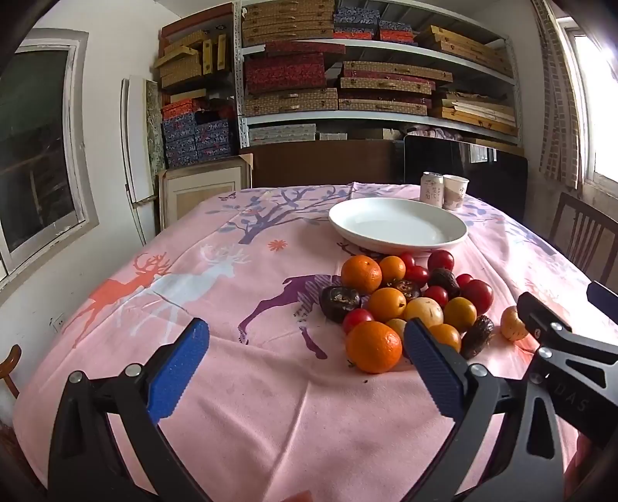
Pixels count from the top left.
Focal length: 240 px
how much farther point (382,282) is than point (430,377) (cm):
19.0
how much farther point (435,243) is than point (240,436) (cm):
23.7
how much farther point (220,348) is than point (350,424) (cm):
7.0
